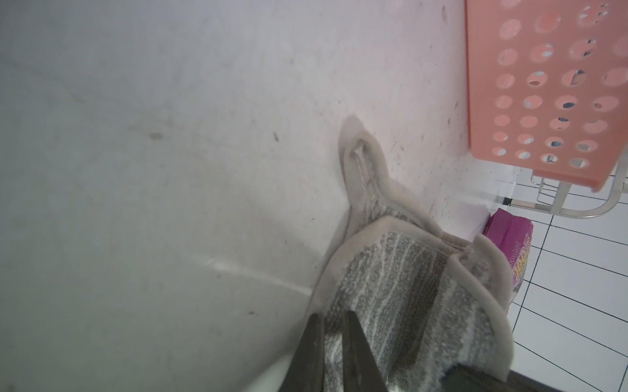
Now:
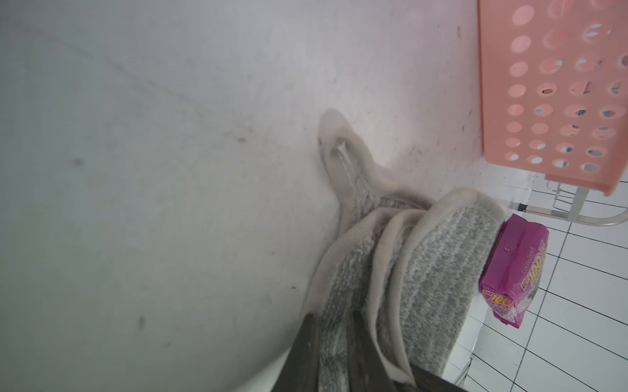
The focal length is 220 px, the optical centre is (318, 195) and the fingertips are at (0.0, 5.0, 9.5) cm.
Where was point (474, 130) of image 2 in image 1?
[461, 124]
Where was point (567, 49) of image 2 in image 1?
[559, 34]
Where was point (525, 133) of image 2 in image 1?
[513, 127]
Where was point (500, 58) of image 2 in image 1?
[488, 46]
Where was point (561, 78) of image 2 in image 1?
[551, 68]
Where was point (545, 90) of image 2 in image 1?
[533, 81]
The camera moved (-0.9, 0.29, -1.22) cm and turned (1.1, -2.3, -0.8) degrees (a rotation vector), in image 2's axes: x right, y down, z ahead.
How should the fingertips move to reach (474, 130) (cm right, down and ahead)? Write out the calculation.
Match in image 1: (461, 124)
Lens distortion: small
With the camera's turn undone = (461, 124) rotated by (-1.1, 2.3, 0.8) degrees = (474, 129)
Shift in y = 129 - 130 = -1 px, too small to triangulate
Depth ~ 17.6 cm
Right of the camera ~ 12.5 cm
Down from the camera ~ -4.9 cm
From the fingertips = (right, down, depth) - fingertips = (12.5, -4.9, 17.6) - (0.0, 5.0, 9.5) = (12.5, -9.9, 8.1) cm
Between the fingers? no
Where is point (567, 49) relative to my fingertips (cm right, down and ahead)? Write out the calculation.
Match in image 1: (559, 34)
Lens distortion: small
With the camera's turn undone = (559, 34) rotated by (-1.1, 2.3, 0.8) degrees = (578, 37)
Shift in y = 37 - 49 = -12 px
Pixels from centre = 37 - 195 = -158 px
Depth = (focal length * move down - pixels from centre * move ahead) / shift = (220 * 0.29 - (-158) * (-1.22)) / (-12) = (63.8 - 192.76) / (-12) = -128.96 / (-12) = 10.7 cm
Right of the camera ~ 12.2 cm
Down from the camera ~ -6.7 cm
From the fingertips = (right, down, depth) - fingertips = (12.2, -6.7, 10.7) - (0.0, 5.0, 9.5) = (12.2, -11.7, 1.2) cm
Between the fingers? no
